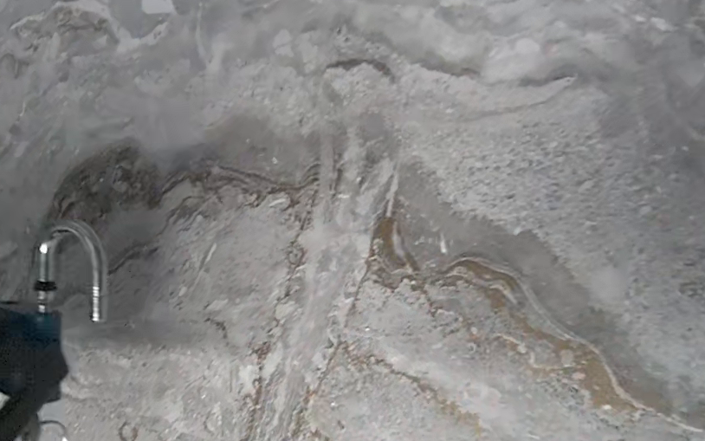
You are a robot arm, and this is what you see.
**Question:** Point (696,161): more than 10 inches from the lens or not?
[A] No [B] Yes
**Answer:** A

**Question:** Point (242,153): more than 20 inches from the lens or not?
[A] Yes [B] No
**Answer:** B

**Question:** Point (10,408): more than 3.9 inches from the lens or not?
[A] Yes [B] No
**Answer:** A

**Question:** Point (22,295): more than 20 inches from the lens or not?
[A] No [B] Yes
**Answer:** A

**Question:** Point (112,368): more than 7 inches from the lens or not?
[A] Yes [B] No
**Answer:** A

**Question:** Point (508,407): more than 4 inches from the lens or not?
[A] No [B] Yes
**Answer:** B

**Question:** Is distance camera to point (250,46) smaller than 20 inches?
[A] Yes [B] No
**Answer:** A

